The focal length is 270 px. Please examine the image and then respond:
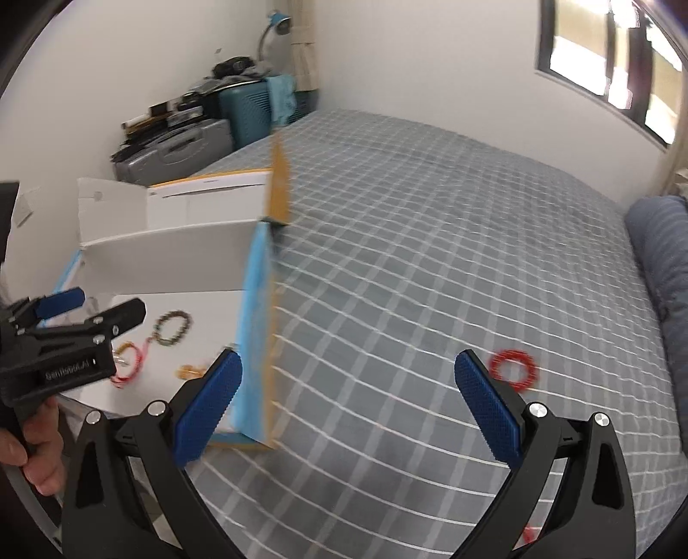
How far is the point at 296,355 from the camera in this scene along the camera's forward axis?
30.4cm

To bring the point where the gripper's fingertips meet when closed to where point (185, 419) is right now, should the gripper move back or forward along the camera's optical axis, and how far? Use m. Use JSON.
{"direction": "back", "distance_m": 0.070}

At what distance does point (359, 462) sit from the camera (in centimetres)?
22.3

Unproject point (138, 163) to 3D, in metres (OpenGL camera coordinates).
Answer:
(-0.659, 0.363, -0.564)

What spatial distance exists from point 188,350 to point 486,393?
1.132ft

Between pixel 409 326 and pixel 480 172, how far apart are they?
679 millimetres

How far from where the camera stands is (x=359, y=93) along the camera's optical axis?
1012 millimetres

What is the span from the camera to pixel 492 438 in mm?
68

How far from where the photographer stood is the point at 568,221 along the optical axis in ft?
2.011

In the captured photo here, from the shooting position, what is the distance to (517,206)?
0.634 m

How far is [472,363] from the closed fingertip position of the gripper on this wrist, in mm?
59

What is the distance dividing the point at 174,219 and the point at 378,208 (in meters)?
0.460

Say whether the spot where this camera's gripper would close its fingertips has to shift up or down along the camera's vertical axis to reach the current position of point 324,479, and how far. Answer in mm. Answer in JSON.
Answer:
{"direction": "down", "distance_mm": 162}

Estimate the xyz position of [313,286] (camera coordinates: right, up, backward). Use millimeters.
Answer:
(-54, -9, -385)

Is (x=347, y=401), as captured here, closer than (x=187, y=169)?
Yes

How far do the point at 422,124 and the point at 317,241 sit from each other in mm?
842

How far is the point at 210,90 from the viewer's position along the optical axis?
0.723 metres

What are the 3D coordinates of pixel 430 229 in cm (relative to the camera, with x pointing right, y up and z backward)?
(16.5, 10.4, -52.2)

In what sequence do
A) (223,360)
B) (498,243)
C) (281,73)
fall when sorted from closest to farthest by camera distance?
(223,360) < (498,243) < (281,73)

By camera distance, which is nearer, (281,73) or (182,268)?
(182,268)

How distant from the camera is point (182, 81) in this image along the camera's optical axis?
2.281 feet

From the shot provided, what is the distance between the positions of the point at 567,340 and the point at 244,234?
0.518 meters

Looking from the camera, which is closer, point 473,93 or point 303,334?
point 303,334

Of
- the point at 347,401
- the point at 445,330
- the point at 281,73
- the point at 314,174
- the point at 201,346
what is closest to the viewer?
the point at 347,401

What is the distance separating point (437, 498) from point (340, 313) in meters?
0.261

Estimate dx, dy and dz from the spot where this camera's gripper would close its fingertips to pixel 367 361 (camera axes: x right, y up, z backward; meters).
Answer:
(0.019, -0.061, -0.175)

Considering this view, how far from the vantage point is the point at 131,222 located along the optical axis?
403 mm
